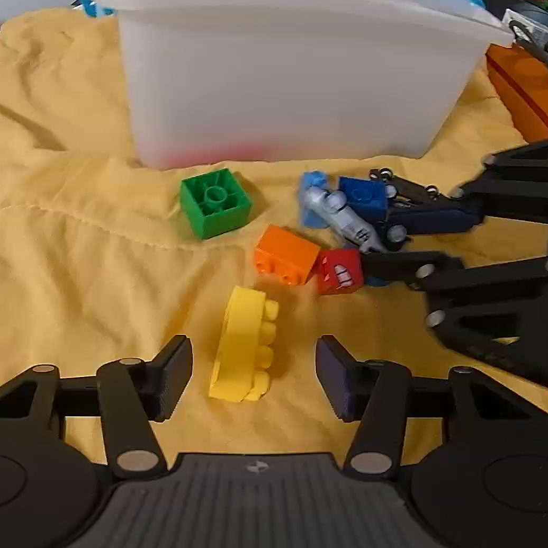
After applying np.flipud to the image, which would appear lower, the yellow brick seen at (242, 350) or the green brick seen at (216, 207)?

the green brick

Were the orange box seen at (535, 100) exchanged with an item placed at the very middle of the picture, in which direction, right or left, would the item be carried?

right

